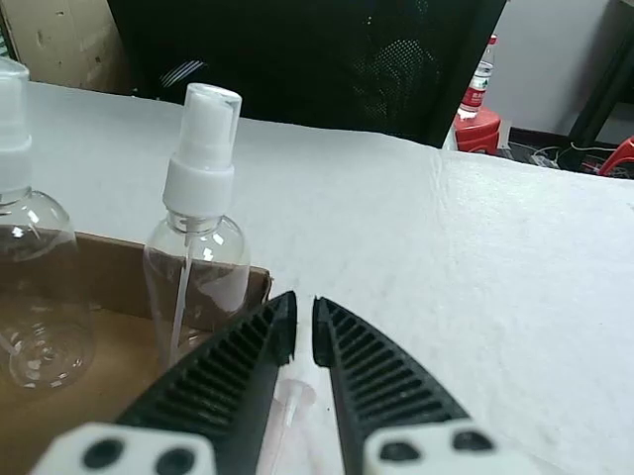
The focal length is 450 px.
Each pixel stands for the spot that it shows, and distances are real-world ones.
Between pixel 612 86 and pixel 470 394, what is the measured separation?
1893 millimetres

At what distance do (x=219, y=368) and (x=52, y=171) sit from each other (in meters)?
0.319

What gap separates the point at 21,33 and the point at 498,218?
3.762 ft

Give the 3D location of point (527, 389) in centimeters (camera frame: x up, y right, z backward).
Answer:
(-8.4, 11.2, -25.0)

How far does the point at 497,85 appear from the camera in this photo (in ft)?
6.146

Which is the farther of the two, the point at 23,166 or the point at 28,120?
the point at 28,120

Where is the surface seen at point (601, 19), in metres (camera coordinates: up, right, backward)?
(0.822, 1.034, -1.671)

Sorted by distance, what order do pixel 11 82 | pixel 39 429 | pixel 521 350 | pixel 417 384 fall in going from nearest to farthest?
1. pixel 417 384
2. pixel 11 82
3. pixel 39 429
4. pixel 521 350

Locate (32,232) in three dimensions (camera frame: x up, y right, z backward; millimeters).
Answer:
(2, -112, -170)

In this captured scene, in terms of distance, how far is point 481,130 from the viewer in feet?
4.200

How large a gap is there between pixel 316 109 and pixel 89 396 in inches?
17.21

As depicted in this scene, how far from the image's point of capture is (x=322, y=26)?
48.7cm

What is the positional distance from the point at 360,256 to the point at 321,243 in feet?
0.096

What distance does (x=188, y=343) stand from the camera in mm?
185

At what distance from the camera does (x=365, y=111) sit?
55.6 centimetres

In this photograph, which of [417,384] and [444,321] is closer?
[417,384]

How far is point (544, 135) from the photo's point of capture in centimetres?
198.8

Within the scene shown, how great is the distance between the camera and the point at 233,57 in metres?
0.536

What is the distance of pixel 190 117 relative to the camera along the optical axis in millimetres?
137

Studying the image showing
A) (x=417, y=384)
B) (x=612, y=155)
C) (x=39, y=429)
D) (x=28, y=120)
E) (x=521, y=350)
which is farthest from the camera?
(x=612, y=155)

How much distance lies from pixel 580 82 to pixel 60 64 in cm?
185.2

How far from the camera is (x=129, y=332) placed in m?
0.242

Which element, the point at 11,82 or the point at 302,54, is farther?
the point at 302,54
